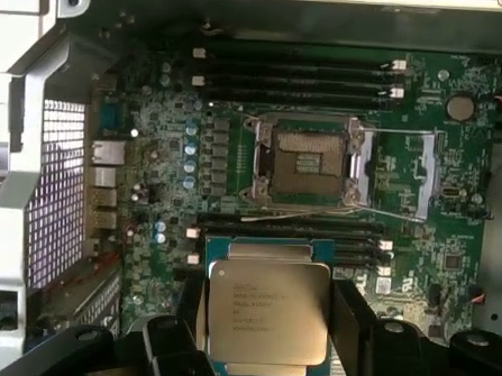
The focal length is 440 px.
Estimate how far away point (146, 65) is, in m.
0.348
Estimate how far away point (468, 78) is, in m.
0.342
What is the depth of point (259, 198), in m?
0.349
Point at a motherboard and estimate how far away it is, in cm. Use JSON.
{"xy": [353, 147], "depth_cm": 34.5}
